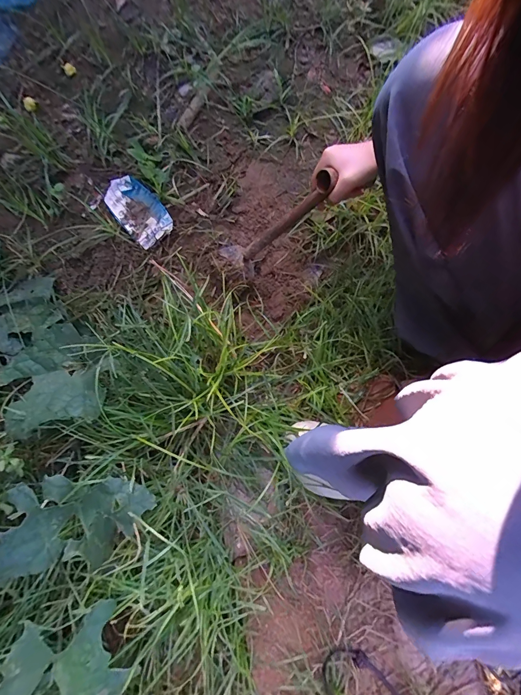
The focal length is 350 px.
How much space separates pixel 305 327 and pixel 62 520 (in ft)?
1.453

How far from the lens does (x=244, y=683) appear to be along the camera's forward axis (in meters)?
0.484

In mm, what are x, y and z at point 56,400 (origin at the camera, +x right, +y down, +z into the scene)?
(-288, 75, 500)

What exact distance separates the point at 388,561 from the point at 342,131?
2.437 ft

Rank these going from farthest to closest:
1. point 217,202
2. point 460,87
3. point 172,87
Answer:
point 172,87, point 217,202, point 460,87

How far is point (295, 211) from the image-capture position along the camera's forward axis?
535 mm

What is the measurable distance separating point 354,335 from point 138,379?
346 millimetres

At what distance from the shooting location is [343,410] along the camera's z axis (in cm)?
56.4

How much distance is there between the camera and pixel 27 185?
70.5cm

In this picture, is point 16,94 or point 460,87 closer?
point 460,87

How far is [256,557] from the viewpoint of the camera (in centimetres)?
50.4

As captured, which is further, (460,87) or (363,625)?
(363,625)

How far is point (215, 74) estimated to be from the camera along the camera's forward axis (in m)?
0.740

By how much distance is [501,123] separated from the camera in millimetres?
221

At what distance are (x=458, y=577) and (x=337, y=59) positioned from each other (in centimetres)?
94.5

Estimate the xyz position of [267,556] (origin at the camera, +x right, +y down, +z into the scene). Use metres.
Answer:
(0.010, 0.299, 0.508)

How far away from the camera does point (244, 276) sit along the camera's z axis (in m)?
0.621

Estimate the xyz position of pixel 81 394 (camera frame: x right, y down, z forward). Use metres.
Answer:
(-0.258, 0.068, 0.511)

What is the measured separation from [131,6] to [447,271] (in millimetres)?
985

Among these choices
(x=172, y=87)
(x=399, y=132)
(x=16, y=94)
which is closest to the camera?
(x=399, y=132)

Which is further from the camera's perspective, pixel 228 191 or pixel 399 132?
pixel 228 191

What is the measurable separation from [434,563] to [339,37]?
3.223 feet

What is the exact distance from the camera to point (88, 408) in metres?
0.496
